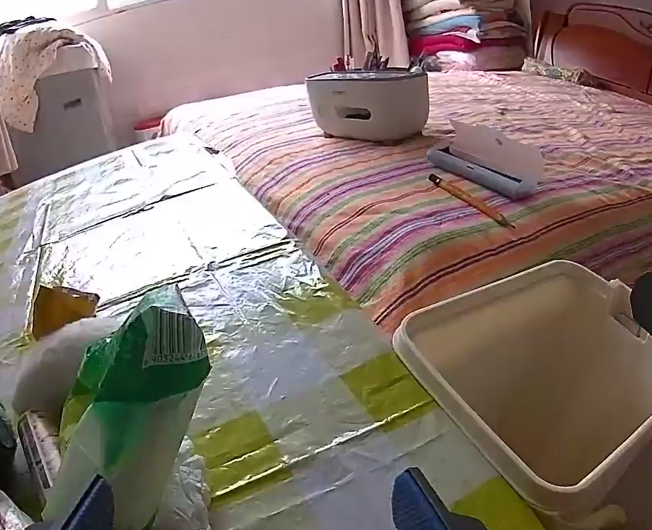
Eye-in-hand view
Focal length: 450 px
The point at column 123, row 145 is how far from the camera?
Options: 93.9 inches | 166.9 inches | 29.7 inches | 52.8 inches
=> 93.9 inches
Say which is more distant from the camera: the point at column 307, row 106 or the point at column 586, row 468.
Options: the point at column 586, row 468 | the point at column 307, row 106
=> the point at column 307, row 106
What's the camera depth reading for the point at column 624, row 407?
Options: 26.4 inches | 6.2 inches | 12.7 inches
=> 12.7 inches
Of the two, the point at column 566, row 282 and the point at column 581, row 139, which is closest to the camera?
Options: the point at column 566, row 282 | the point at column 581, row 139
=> the point at column 566, row 282
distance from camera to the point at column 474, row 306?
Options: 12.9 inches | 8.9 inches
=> 12.9 inches
